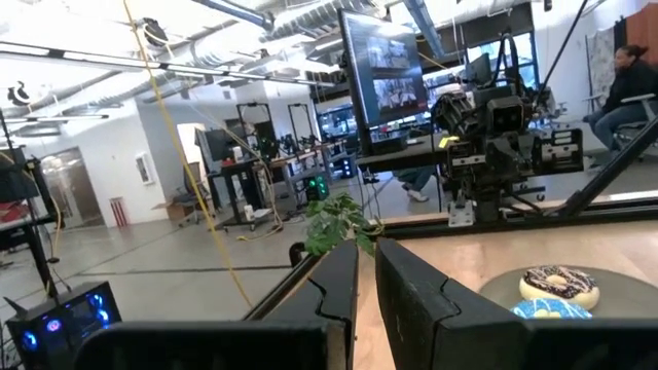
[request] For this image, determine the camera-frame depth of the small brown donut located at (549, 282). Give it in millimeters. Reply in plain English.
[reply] Roughly 422 mm from the viewpoint.
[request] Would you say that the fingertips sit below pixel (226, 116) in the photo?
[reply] Yes.
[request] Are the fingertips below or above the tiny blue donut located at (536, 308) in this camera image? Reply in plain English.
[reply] The fingertips appear above the tiny blue donut located at (536, 308) in the camera image.
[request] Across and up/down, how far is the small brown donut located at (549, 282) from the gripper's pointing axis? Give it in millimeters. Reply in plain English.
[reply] Move the gripper 268 mm right and 201 mm down.
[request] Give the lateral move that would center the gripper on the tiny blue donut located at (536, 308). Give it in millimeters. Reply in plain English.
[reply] Probably 220 mm right.
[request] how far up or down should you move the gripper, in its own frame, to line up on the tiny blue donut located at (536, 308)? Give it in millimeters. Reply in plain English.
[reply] The gripper's vertical error to the tiny blue donut located at (536, 308), expressed in its own frame, is 200 mm down.
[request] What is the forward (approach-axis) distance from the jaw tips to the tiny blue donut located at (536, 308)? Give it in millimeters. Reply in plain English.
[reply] Approx. 208 mm.
